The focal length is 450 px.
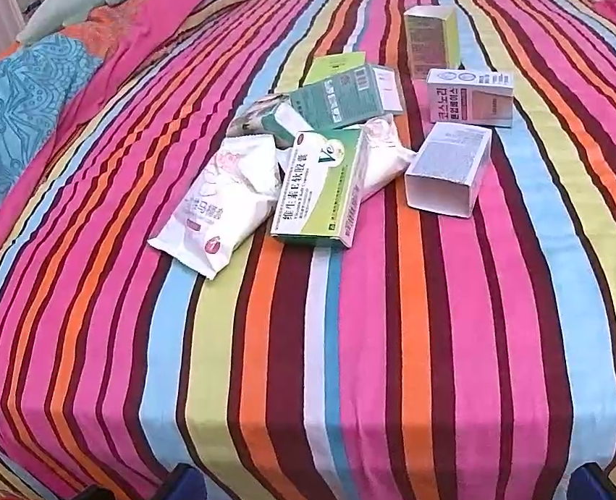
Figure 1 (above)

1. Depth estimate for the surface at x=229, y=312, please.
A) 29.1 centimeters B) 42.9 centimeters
A
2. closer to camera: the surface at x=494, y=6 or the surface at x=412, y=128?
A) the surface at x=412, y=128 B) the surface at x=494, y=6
A
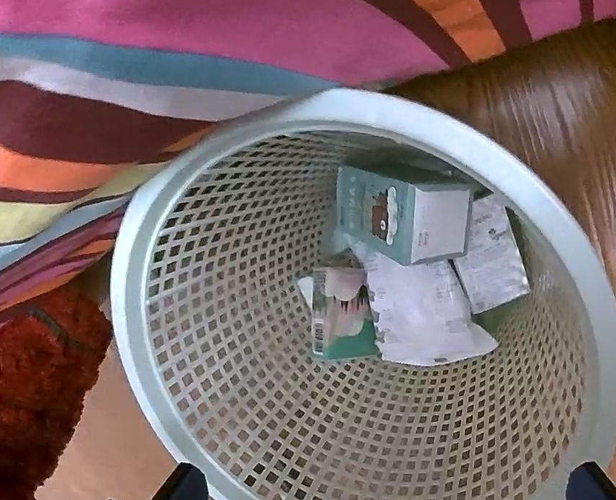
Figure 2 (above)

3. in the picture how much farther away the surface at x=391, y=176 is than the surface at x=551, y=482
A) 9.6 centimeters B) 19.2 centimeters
A
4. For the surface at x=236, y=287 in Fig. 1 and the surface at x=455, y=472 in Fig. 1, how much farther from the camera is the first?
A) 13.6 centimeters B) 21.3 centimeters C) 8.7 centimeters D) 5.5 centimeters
C
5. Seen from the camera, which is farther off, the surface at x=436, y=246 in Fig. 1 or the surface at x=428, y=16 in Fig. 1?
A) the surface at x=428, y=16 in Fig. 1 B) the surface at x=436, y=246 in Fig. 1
A
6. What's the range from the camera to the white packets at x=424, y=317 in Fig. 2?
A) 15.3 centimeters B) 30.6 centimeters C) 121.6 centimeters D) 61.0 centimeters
B
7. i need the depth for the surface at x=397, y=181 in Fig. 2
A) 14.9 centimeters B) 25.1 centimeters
B
